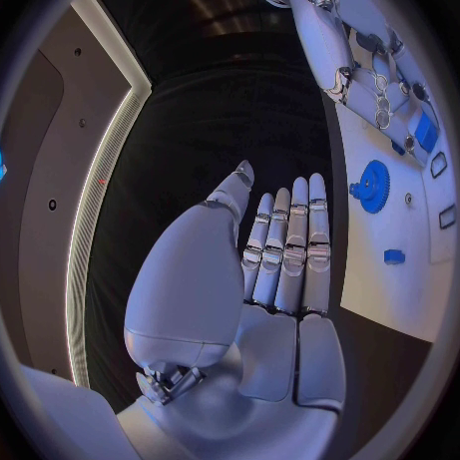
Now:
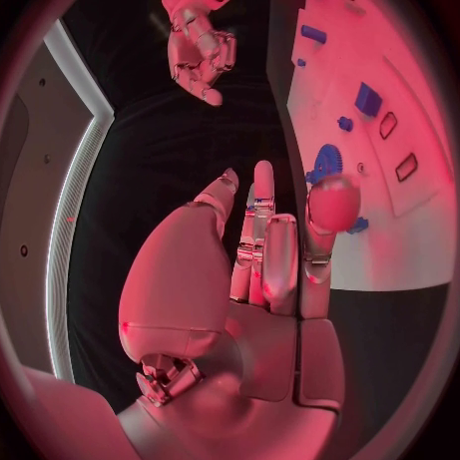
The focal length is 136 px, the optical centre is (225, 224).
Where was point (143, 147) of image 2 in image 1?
[180, 122]
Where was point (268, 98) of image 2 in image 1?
[313, 92]
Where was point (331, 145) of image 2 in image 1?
[381, 163]
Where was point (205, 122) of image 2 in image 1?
[246, 106]
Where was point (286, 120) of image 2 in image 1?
[334, 121]
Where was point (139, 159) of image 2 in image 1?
[175, 133]
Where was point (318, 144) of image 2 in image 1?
[368, 157]
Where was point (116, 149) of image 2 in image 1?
[153, 121]
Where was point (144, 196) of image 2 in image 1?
[178, 170]
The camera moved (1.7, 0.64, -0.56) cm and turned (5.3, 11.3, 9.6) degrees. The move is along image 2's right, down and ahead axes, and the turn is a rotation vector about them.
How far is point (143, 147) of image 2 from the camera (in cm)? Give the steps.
Same point in image 1: (180, 122)
Lens distortion: too large to triangulate
Depth by eye ≈ 74.6 cm
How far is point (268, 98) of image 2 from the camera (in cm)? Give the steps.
Same point in image 1: (313, 92)
Lens distortion: too large to triangulate
Depth by eye ≈ 68.9 cm
